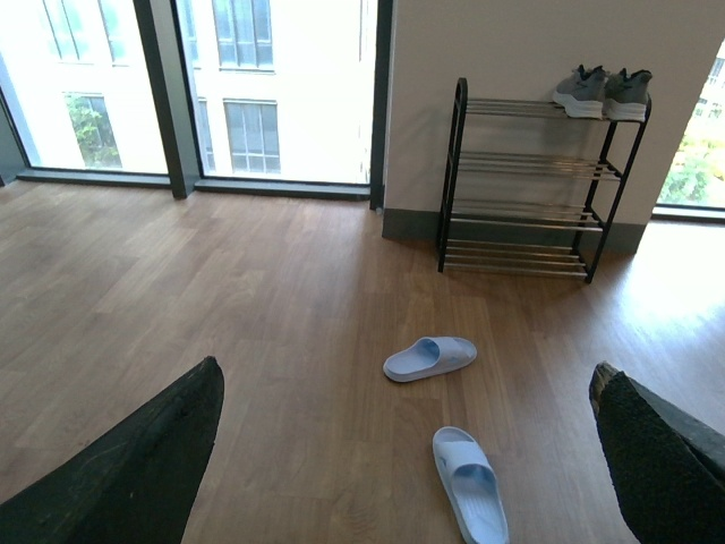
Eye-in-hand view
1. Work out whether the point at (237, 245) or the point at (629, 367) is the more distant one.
point at (237, 245)
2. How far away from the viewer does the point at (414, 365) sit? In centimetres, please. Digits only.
91.3
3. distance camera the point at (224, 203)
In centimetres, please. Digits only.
169.9
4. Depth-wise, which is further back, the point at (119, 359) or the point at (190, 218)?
point at (190, 218)
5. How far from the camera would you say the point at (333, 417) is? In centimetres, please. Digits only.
81.9
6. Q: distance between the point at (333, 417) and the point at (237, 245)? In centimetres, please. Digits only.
76.3
